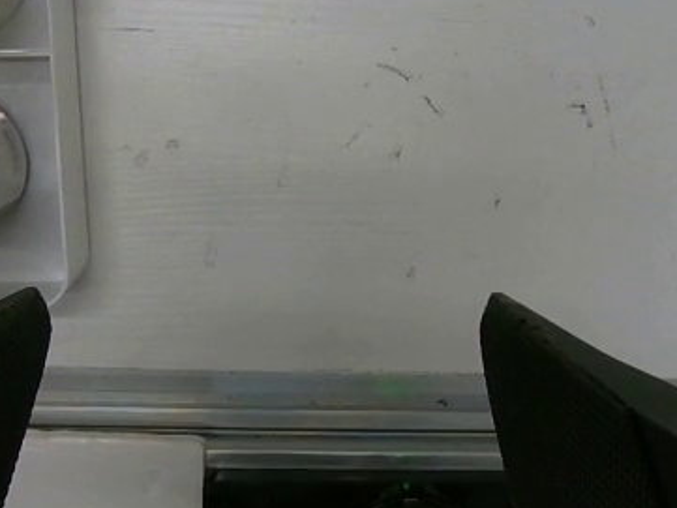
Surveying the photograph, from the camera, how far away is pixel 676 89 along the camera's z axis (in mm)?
333

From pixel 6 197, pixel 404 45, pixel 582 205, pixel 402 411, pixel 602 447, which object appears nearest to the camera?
pixel 602 447

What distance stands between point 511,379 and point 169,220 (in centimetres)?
22.7

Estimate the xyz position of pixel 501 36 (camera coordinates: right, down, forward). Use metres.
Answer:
(0.071, -0.095, 0.321)

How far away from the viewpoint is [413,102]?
32.4cm

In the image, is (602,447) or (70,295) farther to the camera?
(70,295)

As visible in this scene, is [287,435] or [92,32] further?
[287,435]

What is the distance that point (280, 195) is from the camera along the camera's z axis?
329mm

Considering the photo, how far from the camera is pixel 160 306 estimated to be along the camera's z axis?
33.6cm

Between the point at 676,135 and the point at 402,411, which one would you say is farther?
the point at 402,411

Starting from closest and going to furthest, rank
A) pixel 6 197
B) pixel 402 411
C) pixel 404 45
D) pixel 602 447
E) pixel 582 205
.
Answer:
1. pixel 602 447
2. pixel 6 197
3. pixel 404 45
4. pixel 582 205
5. pixel 402 411

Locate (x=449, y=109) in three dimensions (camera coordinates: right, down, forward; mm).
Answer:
(49, -64, 327)

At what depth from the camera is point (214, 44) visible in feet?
1.020

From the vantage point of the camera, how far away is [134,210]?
1.066 ft

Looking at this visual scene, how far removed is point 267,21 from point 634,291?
0.693ft

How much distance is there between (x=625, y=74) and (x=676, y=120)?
0.032 m

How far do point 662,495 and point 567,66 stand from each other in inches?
10.96

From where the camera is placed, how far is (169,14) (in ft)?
1.005

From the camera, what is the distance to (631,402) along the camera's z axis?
92 millimetres

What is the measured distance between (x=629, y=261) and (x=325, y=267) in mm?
142

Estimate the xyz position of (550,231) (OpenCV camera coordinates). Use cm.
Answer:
(9.7, -1.1, 34.4)

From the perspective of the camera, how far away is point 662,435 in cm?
8.1

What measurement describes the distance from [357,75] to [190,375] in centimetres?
15.9
